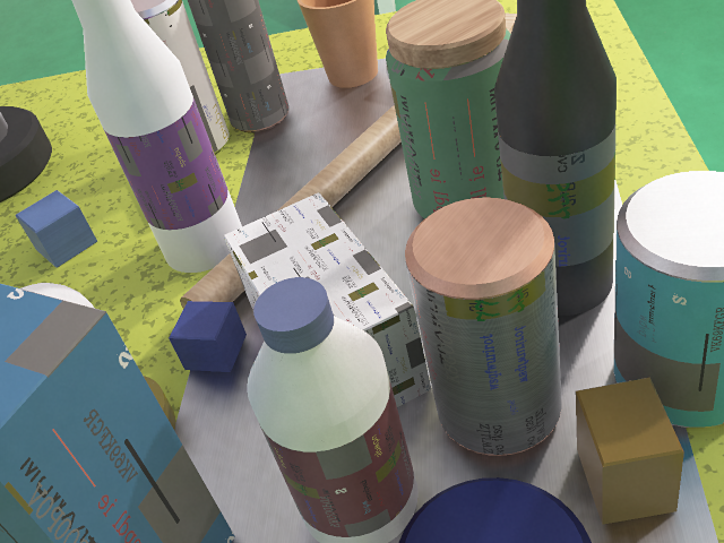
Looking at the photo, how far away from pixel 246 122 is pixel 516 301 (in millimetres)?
406

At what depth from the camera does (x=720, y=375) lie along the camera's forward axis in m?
0.377

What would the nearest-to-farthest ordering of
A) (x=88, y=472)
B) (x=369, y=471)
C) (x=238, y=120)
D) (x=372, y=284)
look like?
(x=88, y=472)
(x=369, y=471)
(x=372, y=284)
(x=238, y=120)

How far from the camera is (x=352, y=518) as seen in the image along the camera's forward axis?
1.229ft

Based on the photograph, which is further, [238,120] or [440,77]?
[238,120]

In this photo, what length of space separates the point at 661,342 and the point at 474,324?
0.092m

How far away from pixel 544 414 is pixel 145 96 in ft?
0.957

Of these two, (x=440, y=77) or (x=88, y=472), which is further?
(x=440, y=77)

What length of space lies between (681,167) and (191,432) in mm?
367

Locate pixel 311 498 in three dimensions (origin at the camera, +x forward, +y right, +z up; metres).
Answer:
(0.368, -0.023, -0.102)

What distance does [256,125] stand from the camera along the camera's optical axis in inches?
27.18

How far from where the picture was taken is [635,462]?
34.9 centimetres

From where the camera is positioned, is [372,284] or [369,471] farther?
[372,284]

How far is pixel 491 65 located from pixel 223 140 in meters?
0.284

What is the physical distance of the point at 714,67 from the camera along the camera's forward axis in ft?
5.842

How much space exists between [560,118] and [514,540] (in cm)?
19.5

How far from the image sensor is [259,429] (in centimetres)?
46.3

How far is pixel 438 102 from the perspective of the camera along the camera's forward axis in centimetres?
48.4

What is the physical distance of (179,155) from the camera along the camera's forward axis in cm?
51.7

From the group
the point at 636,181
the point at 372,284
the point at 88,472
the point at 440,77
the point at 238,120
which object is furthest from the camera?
the point at 238,120

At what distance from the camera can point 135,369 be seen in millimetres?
325

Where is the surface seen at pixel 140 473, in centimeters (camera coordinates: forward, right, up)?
(33.9, -9.2, -8.4)

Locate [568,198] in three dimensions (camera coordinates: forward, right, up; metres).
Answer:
(0.422, 0.107, 0.038)
